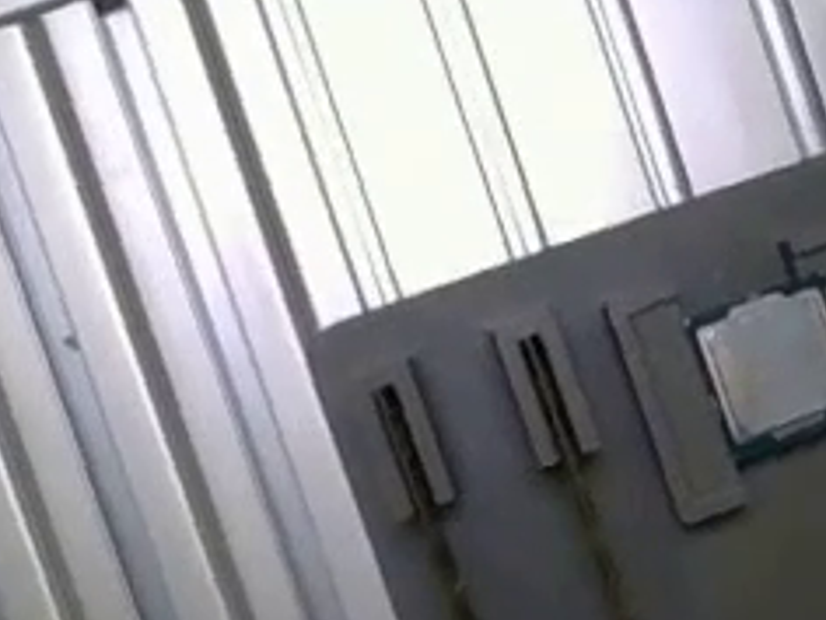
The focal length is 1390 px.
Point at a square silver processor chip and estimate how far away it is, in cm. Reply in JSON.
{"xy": [775, 355], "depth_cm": 33.4}
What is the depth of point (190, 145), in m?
0.344
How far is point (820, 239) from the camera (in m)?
0.335
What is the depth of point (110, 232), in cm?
34.4
